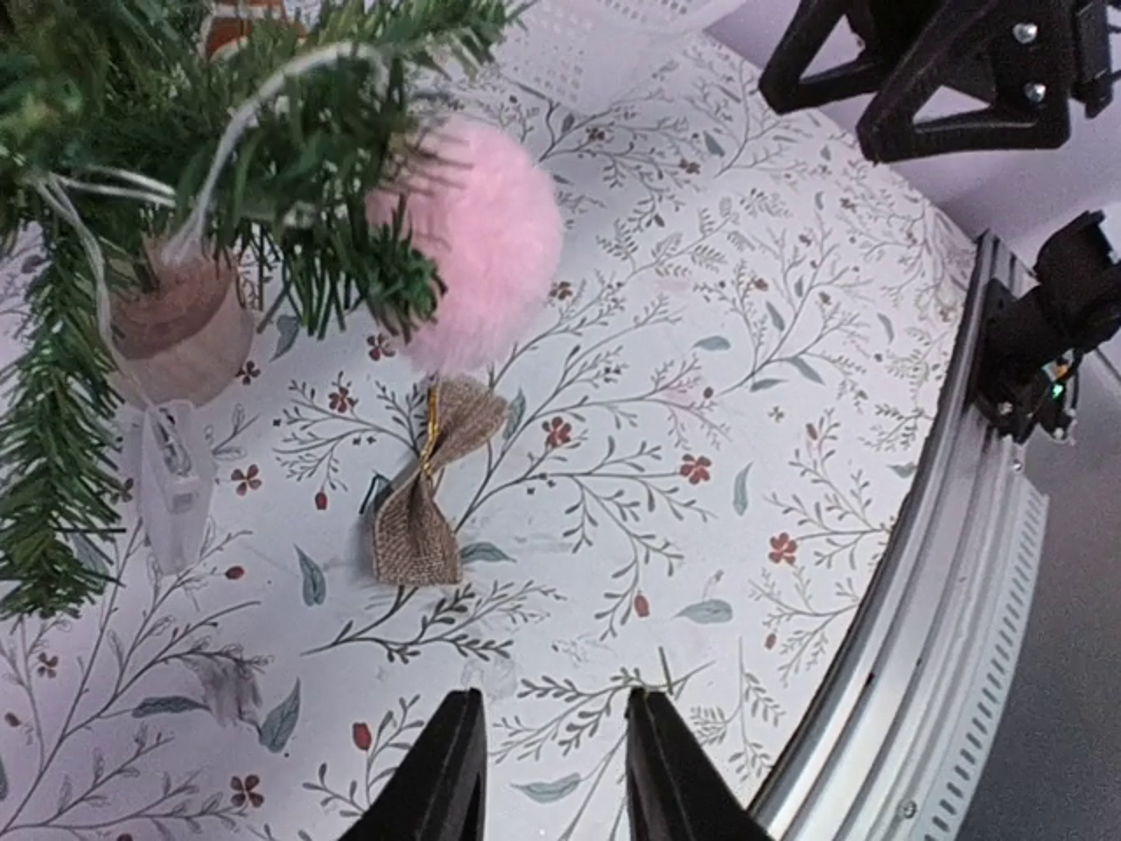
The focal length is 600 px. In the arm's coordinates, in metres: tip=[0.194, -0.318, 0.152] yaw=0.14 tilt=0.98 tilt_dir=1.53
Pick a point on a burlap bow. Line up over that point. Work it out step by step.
Burlap bow: at (414, 538)
Going straight down, the gripper lands at: (462, 714)
Gap right in the image ≈ -0.023 m
Gap up in the image ≈ 0.071 m
Image right, in the arm's axes = (cos(yaw), sin(yaw)) = (cos(0.14), sin(0.14)) = (0.990, 0.140)
Image up, in the arm's axes = (-sin(yaw), cos(yaw)) = (-0.140, 0.990)
Move = gap right · image right + gap up · image up = -0.023 · (0.990, 0.140) + 0.071 · (-0.140, 0.990) = (-0.033, 0.067) m
New position = tip + move = (0.194, -0.318) + (-0.033, 0.067) = (0.161, -0.251) m
Distance to move = √((-0.033)² + 0.067²) = 0.075 m
Lined up to begin with (within 0.02 m)? 0.075 ≥ 0.02, so no
